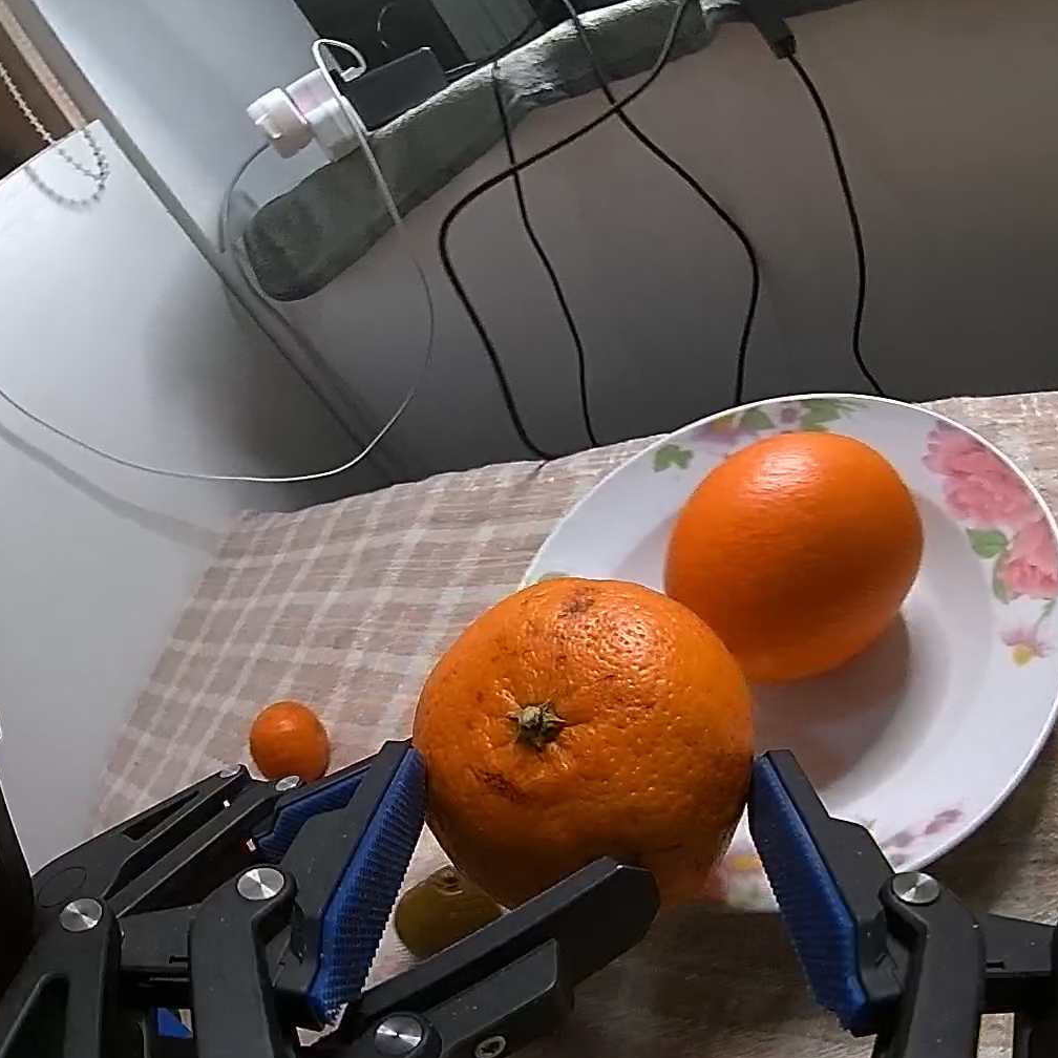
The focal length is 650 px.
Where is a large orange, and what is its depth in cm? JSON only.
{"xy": [585, 724], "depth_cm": 10.6}
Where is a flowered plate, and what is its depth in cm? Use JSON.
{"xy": [911, 743], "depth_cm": 15.3}
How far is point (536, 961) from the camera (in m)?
0.084
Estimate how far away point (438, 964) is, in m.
0.081
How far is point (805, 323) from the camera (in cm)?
36.8
